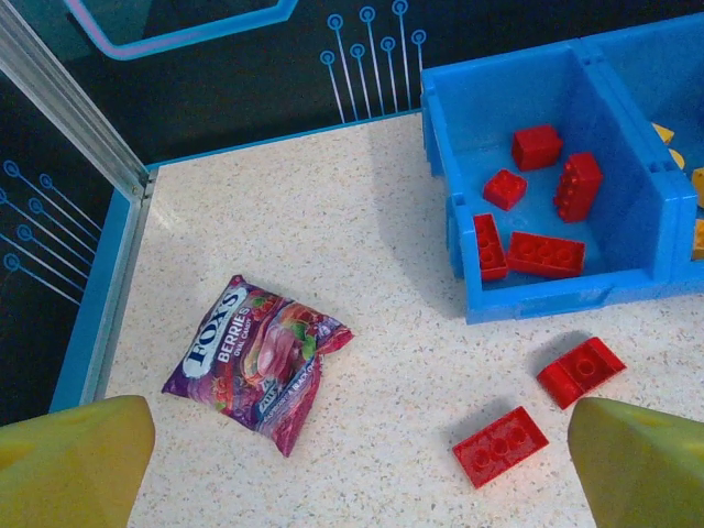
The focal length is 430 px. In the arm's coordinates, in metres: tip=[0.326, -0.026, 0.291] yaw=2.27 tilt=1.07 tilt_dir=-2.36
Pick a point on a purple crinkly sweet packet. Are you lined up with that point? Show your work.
Purple crinkly sweet packet: at (260, 358)
Going straight down, the gripper lands at: (417, 513)
Error right in the picture: about -0.129 m
Error up in the picture: about 0.119 m
Picture right, in the arm's axes = (cos(yaw), sin(yaw)) = (cos(2.27), sin(2.27)) = (-0.644, 0.765)
Picture up, in the arm's axes = (-sin(yaw), cos(yaw)) = (-0.765, -0.644)
Move = error right * picture right + error up * picture up = -0.129 * (-0.644, 0.765) + 0.119 * (-0.765, -0.644) = (-0.008, -0.175) m
Target = tip + move = (0.326, -0.026) + (-0.008, -0.175) = (0.318, -0.201) m
Length of the move = sqrt((-0.008)^2 + (-0.175)^2) = 0.175 m
Lined up (within 0.02 m)? 0.175 >= 0.02, so no
